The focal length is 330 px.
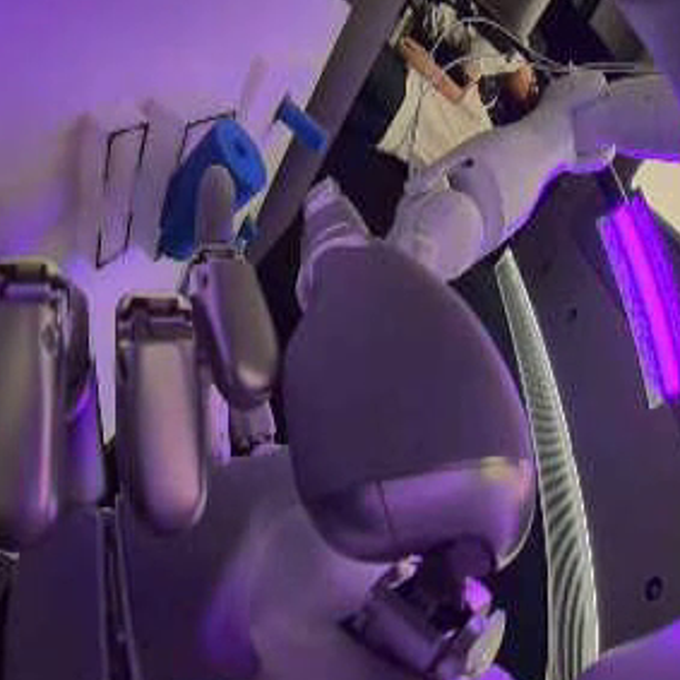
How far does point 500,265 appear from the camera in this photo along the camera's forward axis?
3.028m

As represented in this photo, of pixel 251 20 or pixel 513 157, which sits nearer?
pixel 251 20

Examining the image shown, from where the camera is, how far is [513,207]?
1.188 feet

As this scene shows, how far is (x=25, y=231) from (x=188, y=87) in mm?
89

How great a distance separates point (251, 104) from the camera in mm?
183

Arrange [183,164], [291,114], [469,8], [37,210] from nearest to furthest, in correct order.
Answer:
[37,210] → [183,164] → [291,114] → [469,8]

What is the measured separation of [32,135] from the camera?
57 millimetres

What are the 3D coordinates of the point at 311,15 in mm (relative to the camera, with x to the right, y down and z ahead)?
(-14, -187, 185)

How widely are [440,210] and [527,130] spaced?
17.9 cm

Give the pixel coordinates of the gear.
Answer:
(236, 145)

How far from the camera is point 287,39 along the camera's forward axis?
0.577ft

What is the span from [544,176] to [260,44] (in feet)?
1.277

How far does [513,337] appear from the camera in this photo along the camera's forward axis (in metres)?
2.541

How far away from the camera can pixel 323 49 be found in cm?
24.9

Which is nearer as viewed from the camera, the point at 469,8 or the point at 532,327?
the point at 469,8

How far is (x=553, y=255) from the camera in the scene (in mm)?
2334

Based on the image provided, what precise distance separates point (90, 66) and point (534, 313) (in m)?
2.833

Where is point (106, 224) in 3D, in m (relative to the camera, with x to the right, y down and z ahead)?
(-0.091, -0.034, 0.102)
